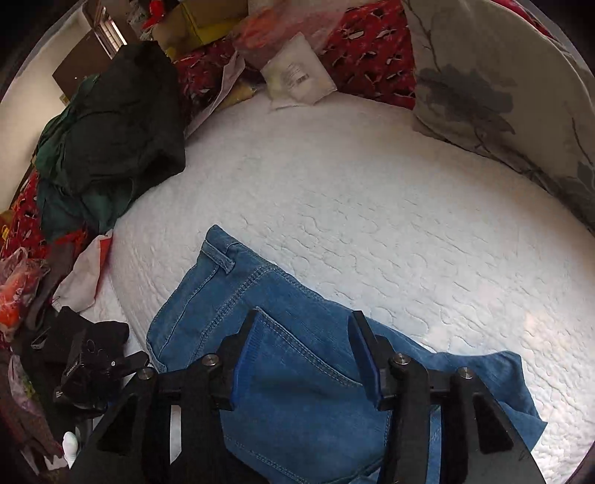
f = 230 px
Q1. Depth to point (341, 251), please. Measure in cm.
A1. approximately 22.8 cm

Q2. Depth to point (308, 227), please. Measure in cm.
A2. approximately 25.0 cm

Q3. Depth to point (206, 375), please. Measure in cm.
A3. approximately 6.6 cm

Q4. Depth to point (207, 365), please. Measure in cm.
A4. approximately 7.1 cm

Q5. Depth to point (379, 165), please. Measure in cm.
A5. approximately 27.1 cm

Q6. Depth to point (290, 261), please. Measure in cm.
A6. approximately 23.7 cm

